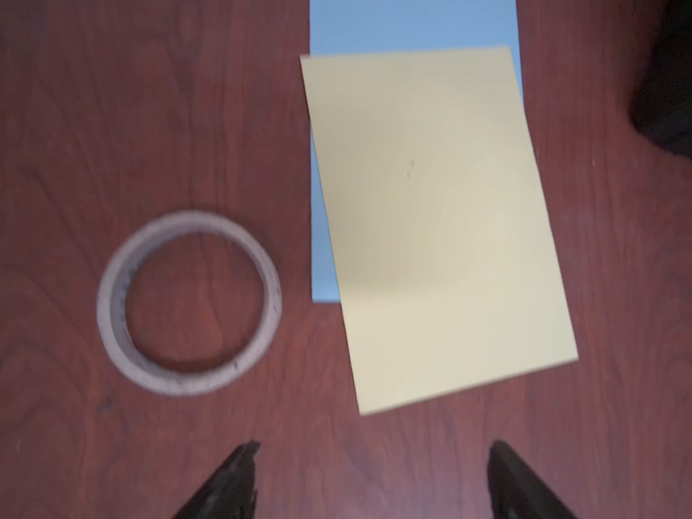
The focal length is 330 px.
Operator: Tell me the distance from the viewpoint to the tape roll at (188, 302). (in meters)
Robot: 0.198 m
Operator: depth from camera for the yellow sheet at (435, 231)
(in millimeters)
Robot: 210 mm
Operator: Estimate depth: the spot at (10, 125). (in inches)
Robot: 8.2 in
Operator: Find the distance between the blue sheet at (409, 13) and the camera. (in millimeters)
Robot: 231 mm
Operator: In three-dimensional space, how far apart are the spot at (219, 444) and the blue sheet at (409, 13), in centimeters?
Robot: 28.7 cm
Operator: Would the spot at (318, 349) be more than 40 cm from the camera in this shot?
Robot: nope
